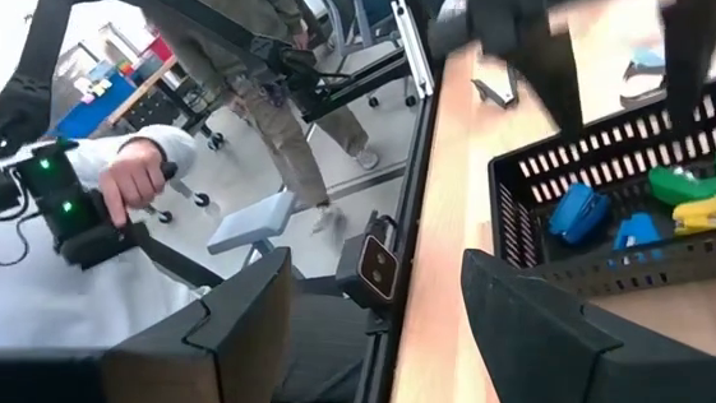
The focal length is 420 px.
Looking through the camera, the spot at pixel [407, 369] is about 30.3 cm away.
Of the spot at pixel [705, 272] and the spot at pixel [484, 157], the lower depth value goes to the spot at pixel [705, 272].
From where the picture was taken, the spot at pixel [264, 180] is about 287.3 cm away.
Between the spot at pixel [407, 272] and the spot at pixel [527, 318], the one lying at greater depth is the spot at pixel [407, 272].
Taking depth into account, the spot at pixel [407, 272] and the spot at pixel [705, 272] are 20.2 cm apart.
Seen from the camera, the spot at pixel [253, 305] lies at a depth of 7.2 cm.
